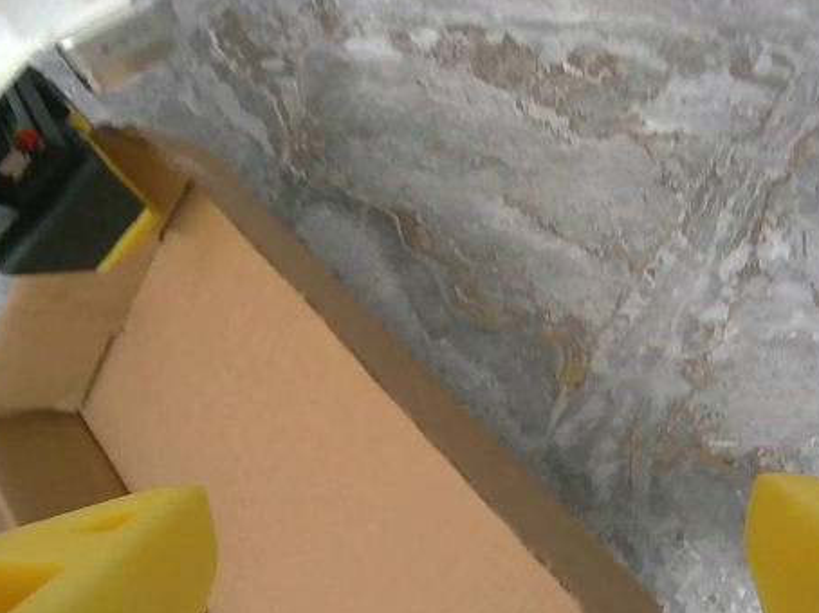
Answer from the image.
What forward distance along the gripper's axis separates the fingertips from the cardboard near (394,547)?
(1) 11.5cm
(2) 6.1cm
(1)
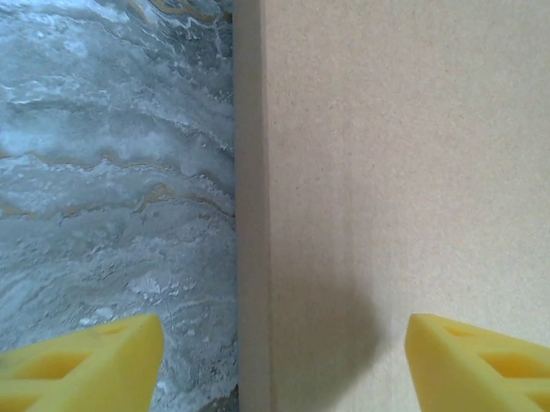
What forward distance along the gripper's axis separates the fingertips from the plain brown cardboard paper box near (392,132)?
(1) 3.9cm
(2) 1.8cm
(1)
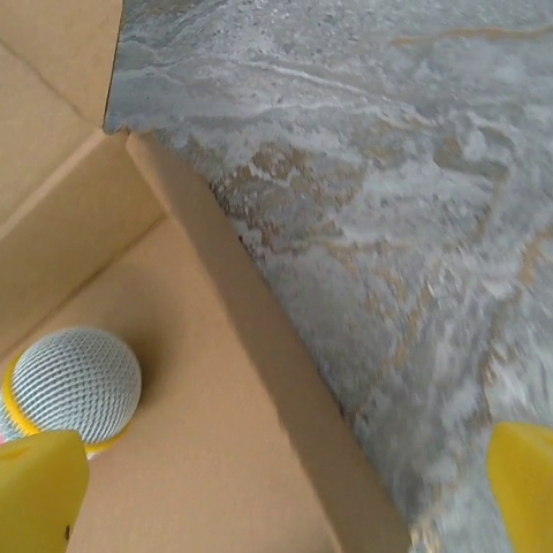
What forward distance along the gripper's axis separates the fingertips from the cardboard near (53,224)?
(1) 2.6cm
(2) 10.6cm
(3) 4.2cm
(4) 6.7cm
(2)
